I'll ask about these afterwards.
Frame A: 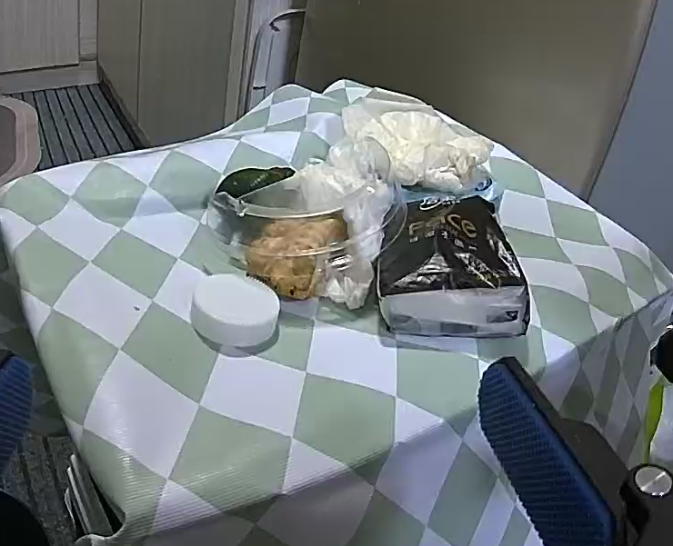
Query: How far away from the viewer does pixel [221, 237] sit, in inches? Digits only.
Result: 9.3
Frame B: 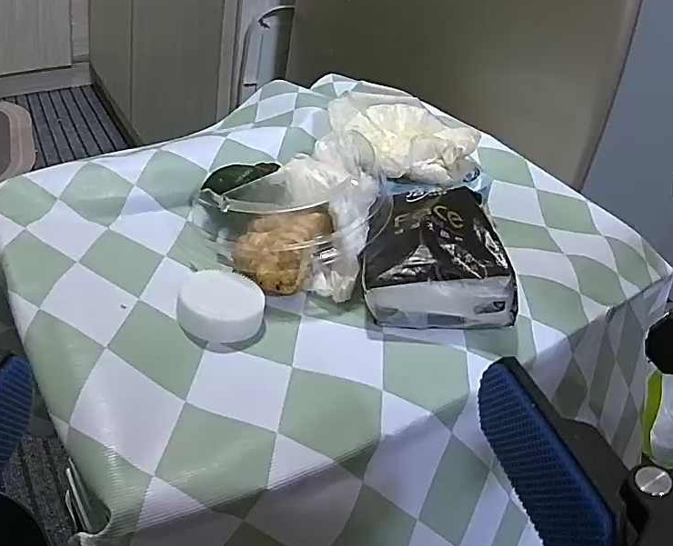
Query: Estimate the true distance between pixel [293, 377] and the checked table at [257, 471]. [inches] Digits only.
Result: 1.5
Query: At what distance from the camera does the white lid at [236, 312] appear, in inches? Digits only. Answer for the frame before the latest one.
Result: 7.3
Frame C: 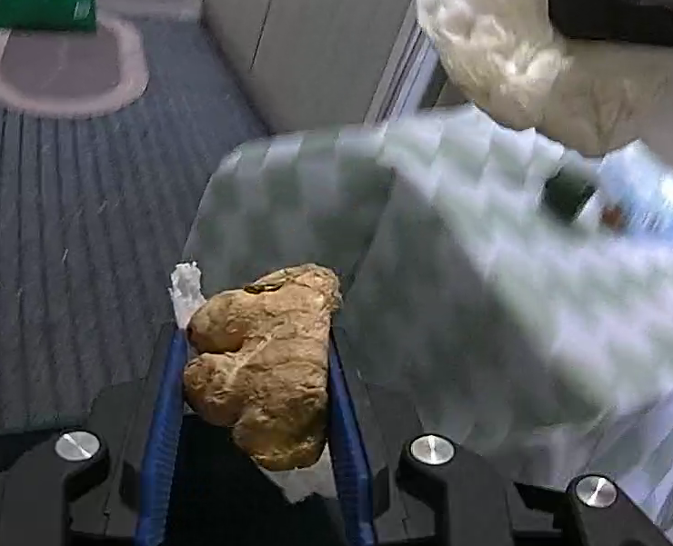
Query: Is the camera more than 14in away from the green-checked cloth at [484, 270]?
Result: no
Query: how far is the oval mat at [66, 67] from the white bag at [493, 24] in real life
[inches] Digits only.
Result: 45.6
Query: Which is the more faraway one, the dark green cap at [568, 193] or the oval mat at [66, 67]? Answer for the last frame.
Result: oval mat
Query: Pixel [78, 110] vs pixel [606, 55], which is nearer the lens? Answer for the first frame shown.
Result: pixel [606, 55]
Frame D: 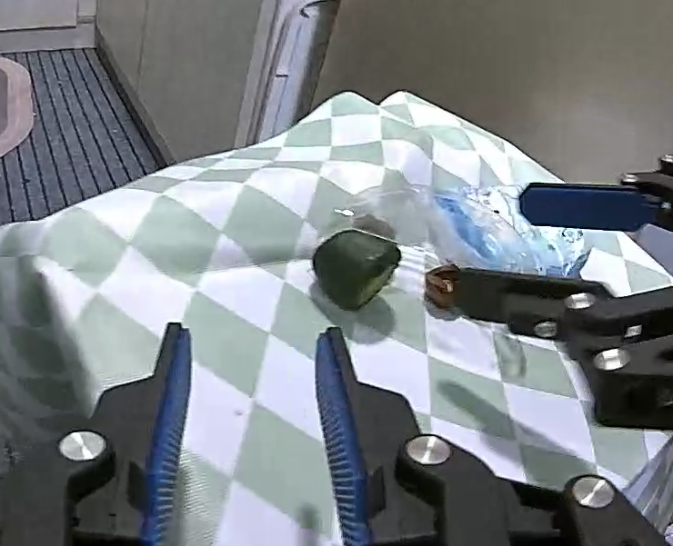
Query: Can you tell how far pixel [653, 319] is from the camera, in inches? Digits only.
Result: 5.3
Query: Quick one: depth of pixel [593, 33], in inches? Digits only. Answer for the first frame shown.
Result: 13.4
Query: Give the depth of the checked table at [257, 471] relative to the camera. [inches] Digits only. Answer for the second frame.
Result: 5.6
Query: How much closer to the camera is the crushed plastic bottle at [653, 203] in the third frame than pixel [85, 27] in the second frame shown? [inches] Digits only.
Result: 38.2
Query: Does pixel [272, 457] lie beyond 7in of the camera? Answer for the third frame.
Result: no
